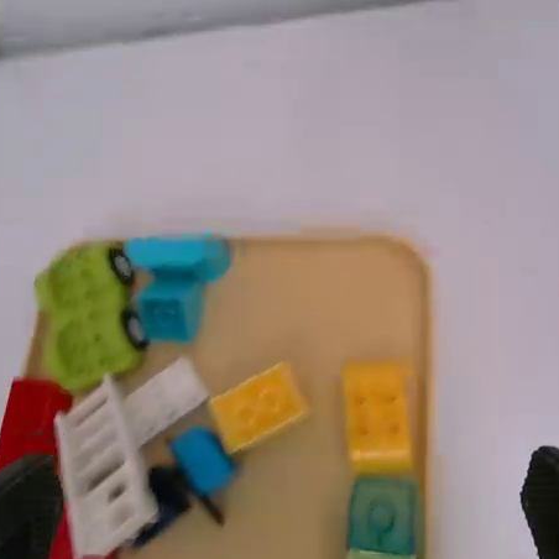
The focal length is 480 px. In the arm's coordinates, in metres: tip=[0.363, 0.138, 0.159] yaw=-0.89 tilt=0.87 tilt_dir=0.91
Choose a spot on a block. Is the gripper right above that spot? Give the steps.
Block: at (262, 405)
Where the gripper would land: (381, 487)
Offset right in the picture ≈ -0.062 m
Offset up in the picture ≈ 0.045 m
Picture right, in the arm's axes = (cos(yaw), sin(yaw)) = (cos(-0.89), sin(-0.89)) = (0.629, -0.777)
Picture up, in the arm's axes = (-sin(yaw), cos(yaw)) = (0.777, 0.629)
Move = offset right × picture right + offset up × picture up = -0.062 × (0.629, -0.777) + 0.045 × (0.777, 0.629) = (-0.004, 0.076) m
Goal = tip + move = (0.363, 0.138) + (-0.004, 0.076) = (0.359, 0.214) m
Length of the move = √((-0.004)² + 0.076²) = 0.076 m
Lined up (within 0.02 m)? 0.076 ≥ 0.02, so no
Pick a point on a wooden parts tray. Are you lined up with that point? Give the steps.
Wooden parts tray: at (314, 303)
Where the gripper would land: (381, 487)
Offset right in the picture ≈ -0.034 m
Offset up in the picture ≈ 0.110 m
Picture right, in the arm's axes = (cos(yaw), sin(yaw)) = (cos(-0.89), sin(-0.89)) = (0.629, -0.777)
Picture up, in the arm's axes = (-sin(yaw), cos(yaw)) = (0.777, 0.629)
Move = offset right × picture right + offset up × picture up = -0.034 × (0.629, -0.777) + 0.110 × (0.777, 0.629) = (0.064, 0.096) m
Goal = tip + move = (0.363, 0.138) + (0.064, 0.096) = (0.427, 0.234) m
Length of the move = √(0.064² + 0.096²) = 0.115 m
Lined up (within 0.02 m)? 0.115 ≥ 0.02, so no
